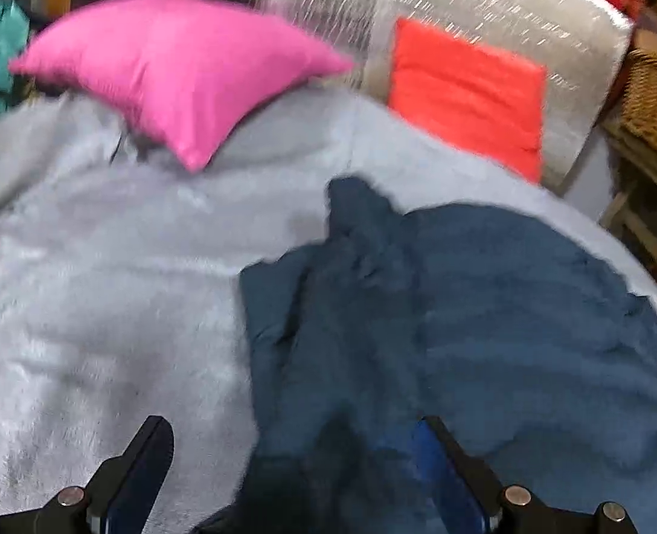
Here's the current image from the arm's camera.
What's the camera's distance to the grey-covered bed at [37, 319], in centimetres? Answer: Its depth is about 21.2 cm.
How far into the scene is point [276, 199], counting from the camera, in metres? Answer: 0.390 m or so.
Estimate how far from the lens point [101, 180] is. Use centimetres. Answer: Looks like 37.0 cm.
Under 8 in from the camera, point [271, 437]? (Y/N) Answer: Y.
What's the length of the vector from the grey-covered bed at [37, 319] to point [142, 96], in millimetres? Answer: Somewhere around 267 mm.
